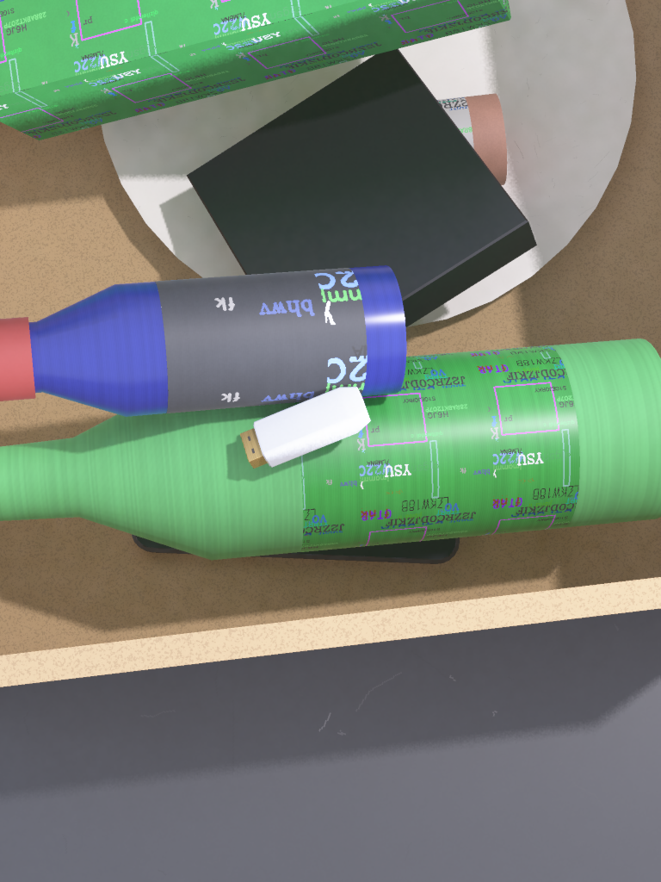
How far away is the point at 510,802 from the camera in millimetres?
698

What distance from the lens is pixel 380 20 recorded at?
1.962ft

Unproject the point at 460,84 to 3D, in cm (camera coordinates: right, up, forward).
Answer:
(6.3, 17.4, 73.7)

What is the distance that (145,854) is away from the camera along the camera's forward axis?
695 mm

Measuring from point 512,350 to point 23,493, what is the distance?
205mm

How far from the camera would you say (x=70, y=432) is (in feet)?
2.359

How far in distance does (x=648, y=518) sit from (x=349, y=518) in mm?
128

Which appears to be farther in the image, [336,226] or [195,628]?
[195,628]

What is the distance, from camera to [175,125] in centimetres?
72.8

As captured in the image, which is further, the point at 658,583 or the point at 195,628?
the point at 195,628

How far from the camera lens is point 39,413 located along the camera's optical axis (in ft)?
2.363

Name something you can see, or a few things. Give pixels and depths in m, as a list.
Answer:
- bottle (213, 343): 0.540 m
- box (366, 189): 0.649 m

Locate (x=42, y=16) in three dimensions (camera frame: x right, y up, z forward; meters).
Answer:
(-0.117, 0.173, 0.613)

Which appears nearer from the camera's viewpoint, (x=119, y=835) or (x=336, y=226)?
(x=336, y=226)

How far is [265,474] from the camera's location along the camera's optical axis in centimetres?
57.6

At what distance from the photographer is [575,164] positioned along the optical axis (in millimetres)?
720

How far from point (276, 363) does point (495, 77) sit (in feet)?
0.862

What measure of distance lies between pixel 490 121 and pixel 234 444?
21.7cm
